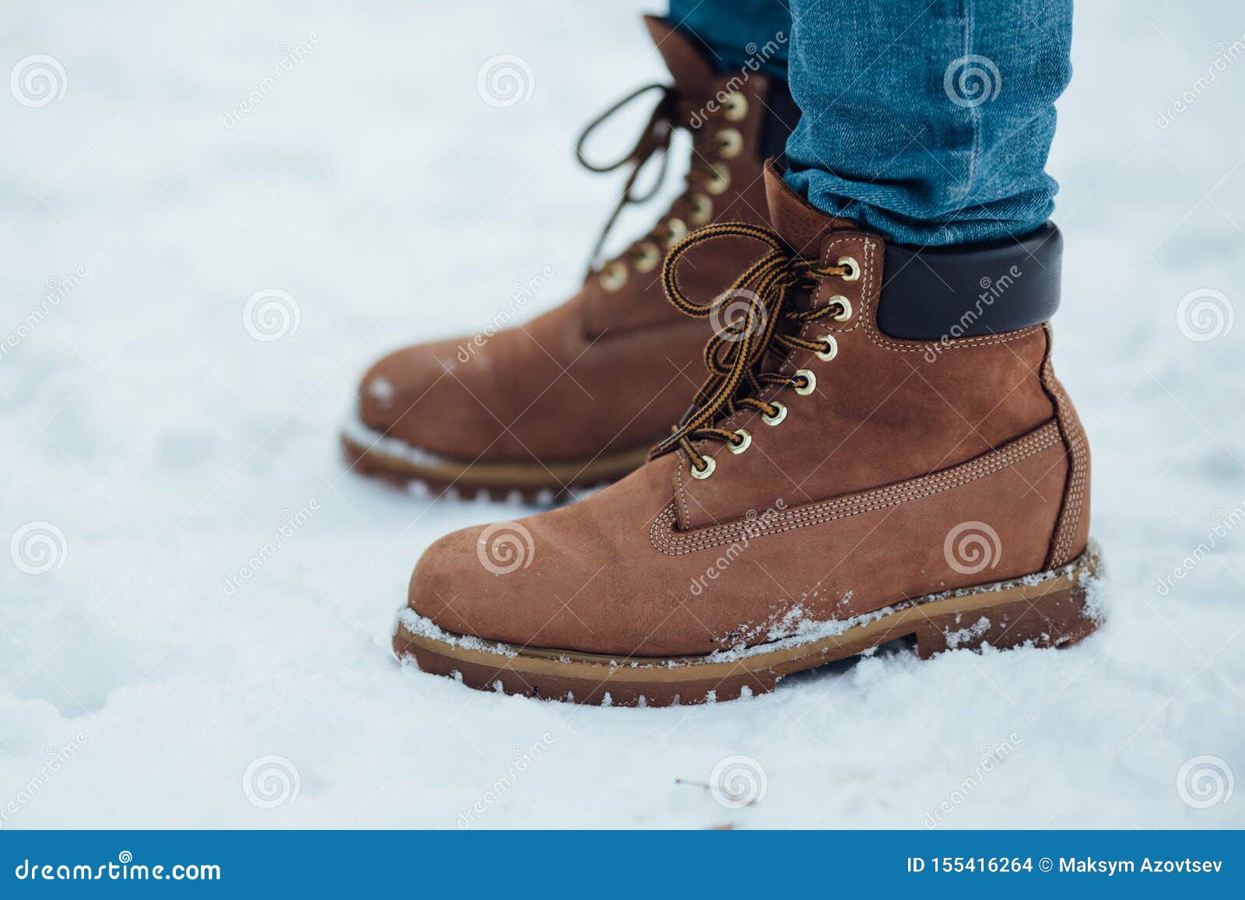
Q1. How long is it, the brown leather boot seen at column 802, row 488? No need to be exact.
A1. Approximately 287 millimetres

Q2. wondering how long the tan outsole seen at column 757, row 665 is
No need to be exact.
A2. Approximately 294 millimetres

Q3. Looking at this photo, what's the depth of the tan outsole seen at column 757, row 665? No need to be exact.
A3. Approximately 707 millimetres

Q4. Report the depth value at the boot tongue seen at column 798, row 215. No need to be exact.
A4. Approximately 688 millimetres

